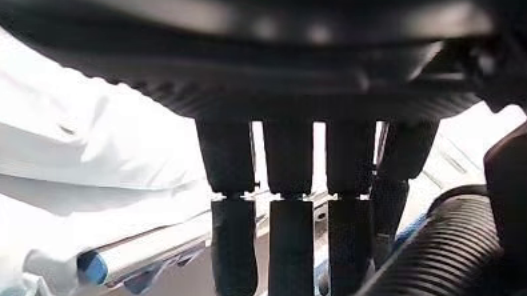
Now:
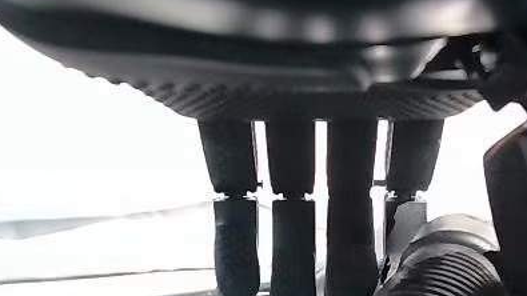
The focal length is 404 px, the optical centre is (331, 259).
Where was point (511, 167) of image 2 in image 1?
on the gripper
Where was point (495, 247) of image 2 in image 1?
on the gripper
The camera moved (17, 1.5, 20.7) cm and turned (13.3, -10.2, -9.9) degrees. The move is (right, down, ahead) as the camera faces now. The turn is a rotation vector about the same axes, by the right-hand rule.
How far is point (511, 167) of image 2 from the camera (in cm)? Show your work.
In image 1: it moves with the camera, so can't triangulate
Estimated depth ≈ 6.2 cm
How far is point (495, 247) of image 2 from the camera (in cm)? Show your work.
In image 1: it moves with the camera, so can't triangulate
Estimated depth ≈ 7.7 cm
